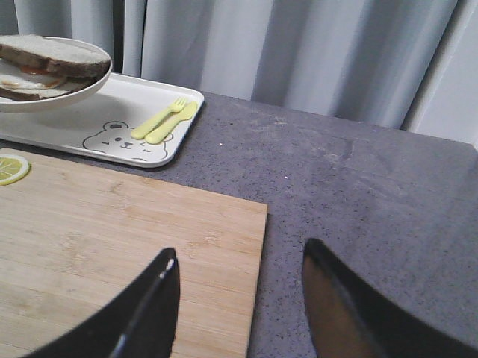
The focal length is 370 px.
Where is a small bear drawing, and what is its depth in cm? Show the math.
Location: (113, 141)
Opposite edges: (96, 133), (166, 150)
Size in the image = sqrt((166 - 96)^2 + (150 - 133)^2) = 72 px
Actual size ≈ 10.3 cm
Distance = focal length * actual size / size in the image = 370 * 10.3 / 72 = 52.9 cm
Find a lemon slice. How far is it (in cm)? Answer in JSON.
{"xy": [13, 165], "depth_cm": 41.6}
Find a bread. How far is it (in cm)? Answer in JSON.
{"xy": [40, 67], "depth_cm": 50.7}
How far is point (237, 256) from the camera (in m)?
0.359
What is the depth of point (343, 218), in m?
0.463
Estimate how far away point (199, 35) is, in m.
0.723
